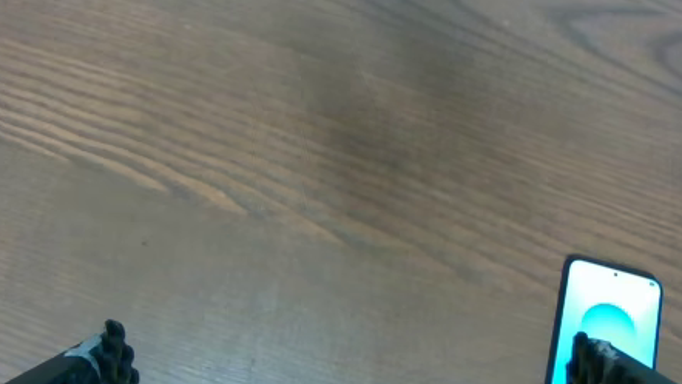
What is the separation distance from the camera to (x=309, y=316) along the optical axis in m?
0.36

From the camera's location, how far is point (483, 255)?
378 millimetres

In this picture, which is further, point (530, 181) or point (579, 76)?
point (579, 76)

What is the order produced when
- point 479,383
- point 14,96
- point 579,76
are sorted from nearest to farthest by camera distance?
point 479,383, point 14,96, point 579,76

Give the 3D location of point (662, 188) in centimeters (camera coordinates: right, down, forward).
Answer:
(26.5, -0.3, 40.2)

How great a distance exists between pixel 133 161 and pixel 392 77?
213 millimetres

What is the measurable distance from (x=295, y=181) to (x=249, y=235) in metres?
0.05

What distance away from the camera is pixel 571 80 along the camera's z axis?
1.387 ft

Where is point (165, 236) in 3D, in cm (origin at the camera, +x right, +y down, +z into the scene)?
(-12.7, 3.2, 36.7)

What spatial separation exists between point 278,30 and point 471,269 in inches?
9.74

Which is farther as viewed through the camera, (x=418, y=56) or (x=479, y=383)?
(x=418, y=56)

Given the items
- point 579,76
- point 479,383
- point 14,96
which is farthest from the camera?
point 579,76

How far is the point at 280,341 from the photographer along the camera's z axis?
0.35 m

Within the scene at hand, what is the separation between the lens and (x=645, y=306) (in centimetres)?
36.7

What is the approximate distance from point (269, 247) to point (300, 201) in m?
0.04

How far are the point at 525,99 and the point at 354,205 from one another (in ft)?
0.56

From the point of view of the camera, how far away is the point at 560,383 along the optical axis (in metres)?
0.35

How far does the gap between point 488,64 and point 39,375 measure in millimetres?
407

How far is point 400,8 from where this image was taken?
0.43 metres

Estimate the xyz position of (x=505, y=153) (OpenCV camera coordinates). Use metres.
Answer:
(0.133, -0.031, 0.401)

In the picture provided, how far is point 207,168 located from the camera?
382 mm

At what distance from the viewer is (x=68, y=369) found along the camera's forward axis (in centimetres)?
8.4

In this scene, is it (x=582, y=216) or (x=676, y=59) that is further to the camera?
(x=676, y=59)
